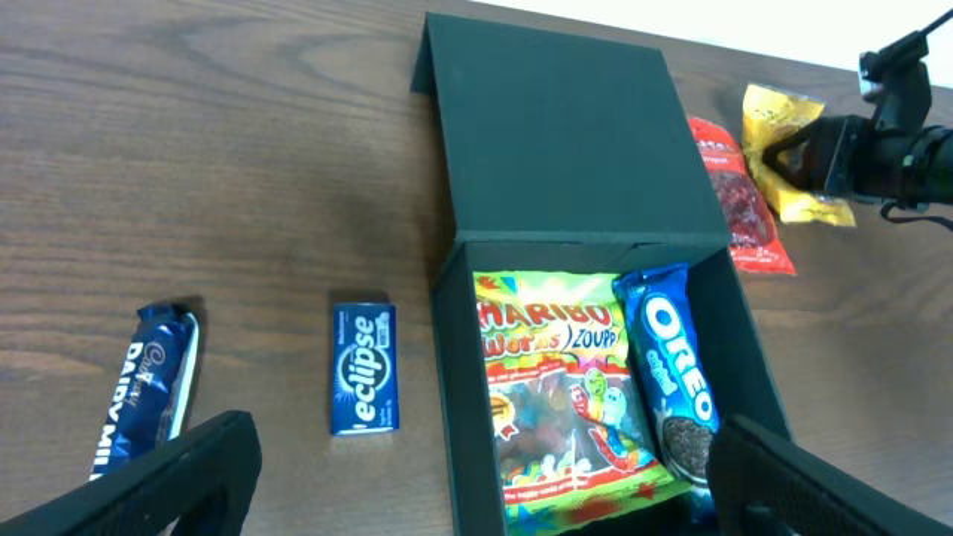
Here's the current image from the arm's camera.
Suppose the picture is rotated 360 degrees. Which side of the gripper would the blue packet at (649,289) then be on, left or right?
right
If someone said the camera shows the blue packet at (649,289) on the gripper's left, would you agree or disagree?
disagree
Trimming the image from the bottom edge upward, which of the blue packet at (649,289) or the lid stays visible longer?
the lid
